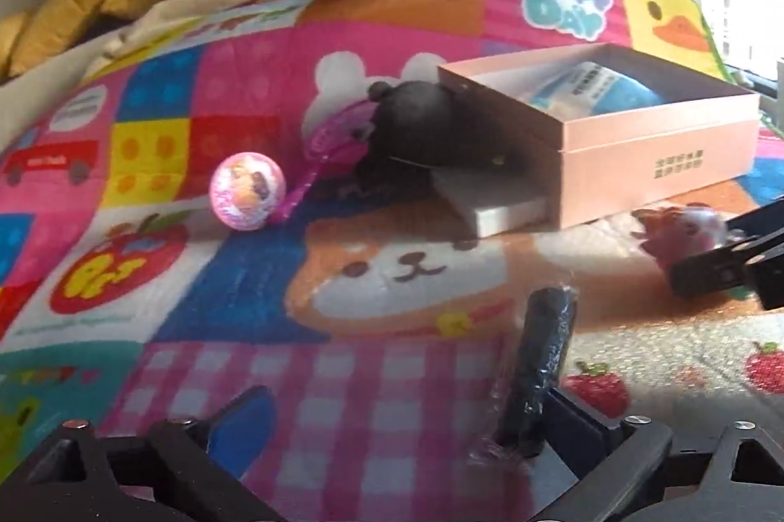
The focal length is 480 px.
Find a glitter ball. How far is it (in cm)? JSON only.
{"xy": [247, 188], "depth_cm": 31.6}
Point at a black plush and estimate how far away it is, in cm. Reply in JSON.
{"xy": [419, 124], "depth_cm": 31.4}
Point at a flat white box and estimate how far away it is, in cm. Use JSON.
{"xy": [496, 201], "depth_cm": 27.8}
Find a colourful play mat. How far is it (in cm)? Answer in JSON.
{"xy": [149, 304], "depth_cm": 26.7}
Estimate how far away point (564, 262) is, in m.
0.25
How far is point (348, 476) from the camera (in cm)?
15.9
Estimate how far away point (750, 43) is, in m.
1.67
